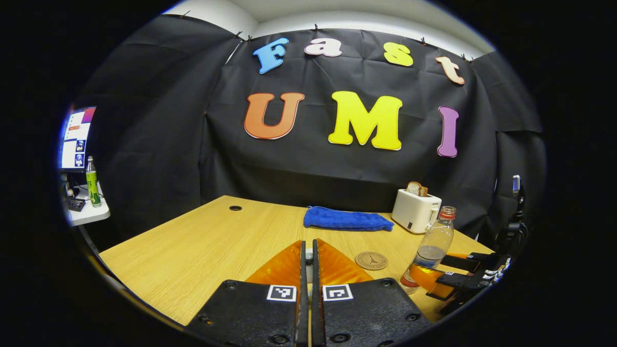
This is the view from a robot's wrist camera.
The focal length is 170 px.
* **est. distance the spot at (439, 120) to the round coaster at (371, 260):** 797 millimetres
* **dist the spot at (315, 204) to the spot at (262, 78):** 838 millimetres
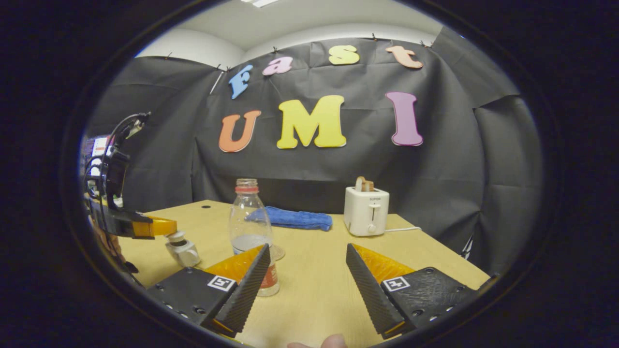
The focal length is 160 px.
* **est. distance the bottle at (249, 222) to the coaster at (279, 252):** 256 millimetres
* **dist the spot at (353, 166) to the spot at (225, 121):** 979 millimetres
